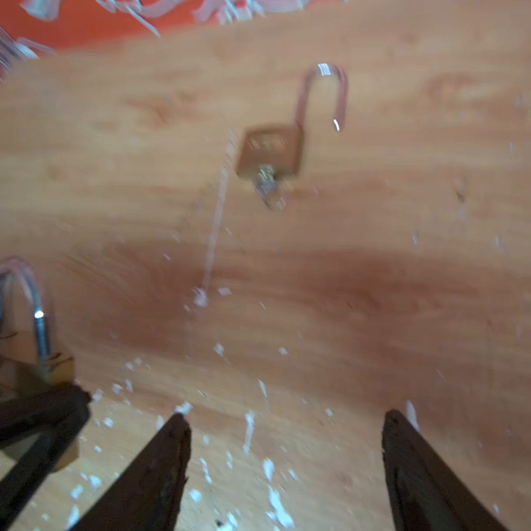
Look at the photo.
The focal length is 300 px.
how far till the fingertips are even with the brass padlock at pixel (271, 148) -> 22.5 cm
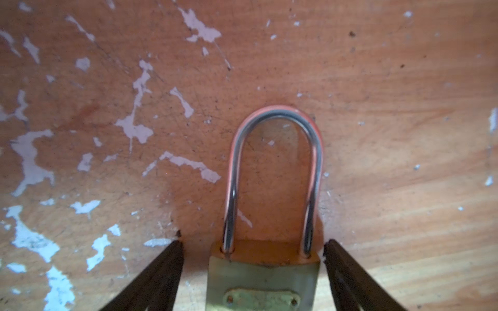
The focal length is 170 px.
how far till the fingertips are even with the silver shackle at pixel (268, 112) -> 2.2 cm
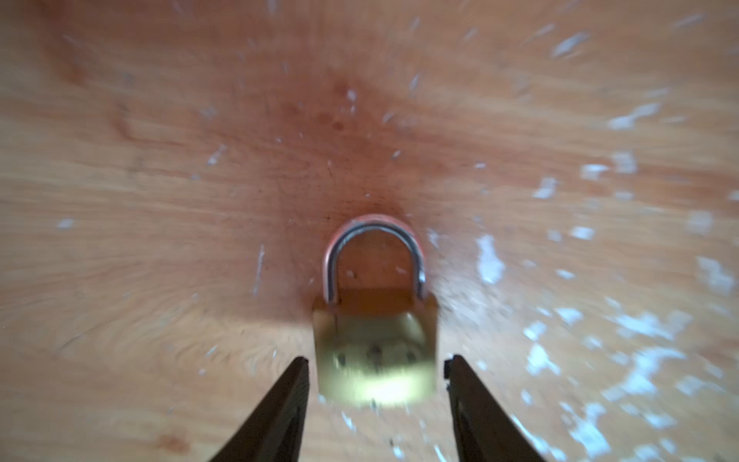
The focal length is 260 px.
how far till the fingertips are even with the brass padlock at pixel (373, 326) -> 0.7 cm
